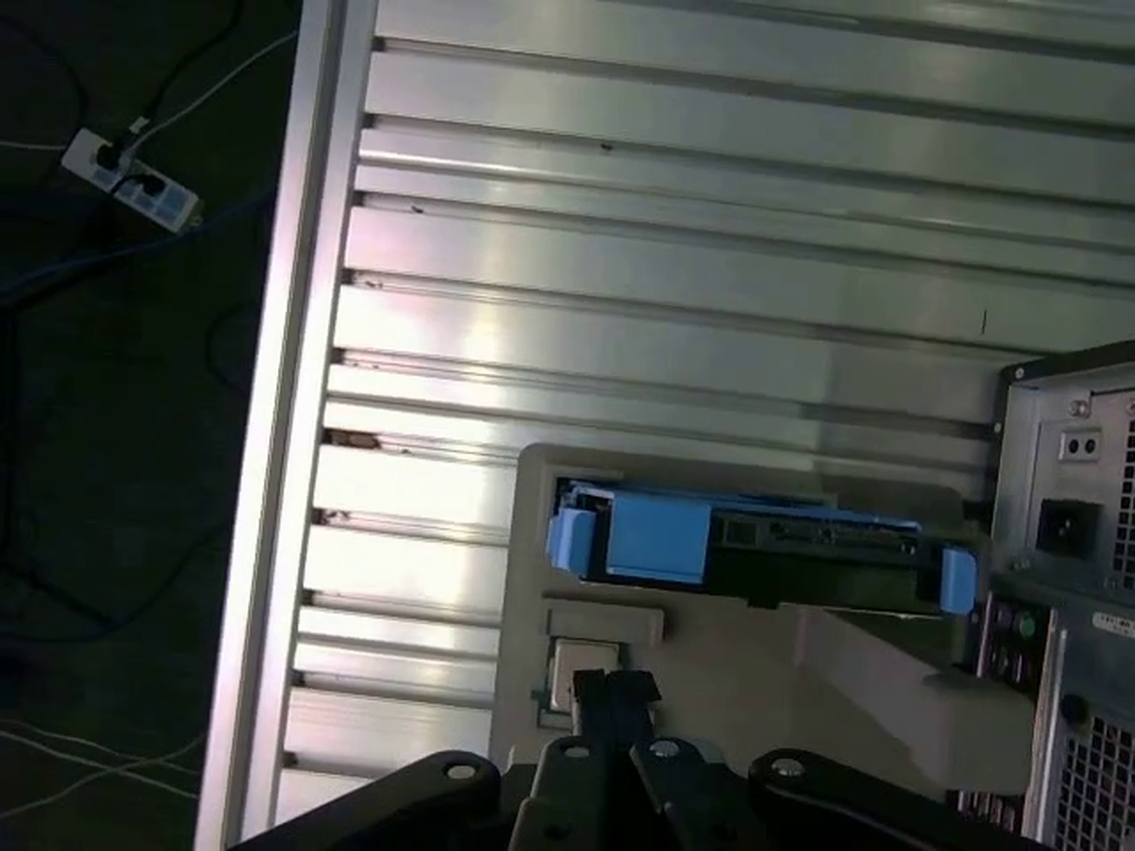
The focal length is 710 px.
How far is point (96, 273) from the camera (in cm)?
116.7
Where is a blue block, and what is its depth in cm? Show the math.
Location: (960, 566)
Endpoints: (958, 548), (958, 614)
Span in the image = 614 - 548 = 66 px
Real span ≈ 1.7 cm
Depth = focal length * real span / span in the image = 710 * 1.7 / 66 = 18.3 cm
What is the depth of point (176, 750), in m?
1.156
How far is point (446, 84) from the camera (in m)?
0.355
